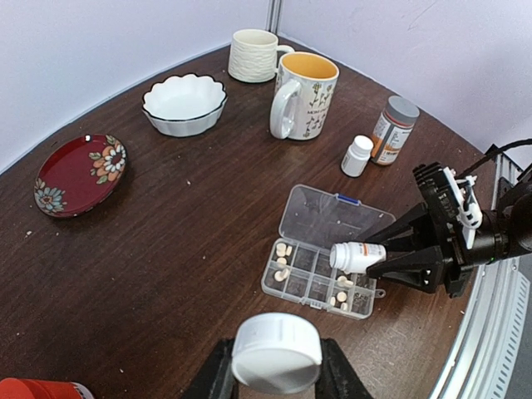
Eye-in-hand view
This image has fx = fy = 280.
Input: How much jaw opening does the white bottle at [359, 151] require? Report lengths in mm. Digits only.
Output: 32
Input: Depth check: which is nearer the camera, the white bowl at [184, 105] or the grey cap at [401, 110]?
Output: grey cap
